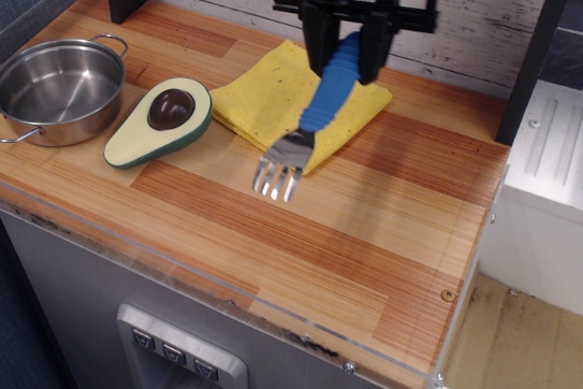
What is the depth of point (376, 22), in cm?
38.0
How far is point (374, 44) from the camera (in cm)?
38.9
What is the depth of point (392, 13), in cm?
37.5
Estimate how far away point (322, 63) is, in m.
0.415
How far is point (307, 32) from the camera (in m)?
0.405
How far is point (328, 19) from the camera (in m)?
0.405
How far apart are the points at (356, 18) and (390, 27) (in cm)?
2.4
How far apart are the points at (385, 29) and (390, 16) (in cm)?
0.8
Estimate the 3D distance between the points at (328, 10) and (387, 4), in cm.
3.7
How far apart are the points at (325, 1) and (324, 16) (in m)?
0.010
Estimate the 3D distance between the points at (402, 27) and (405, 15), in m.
0.008
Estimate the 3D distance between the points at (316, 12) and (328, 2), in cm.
1.1
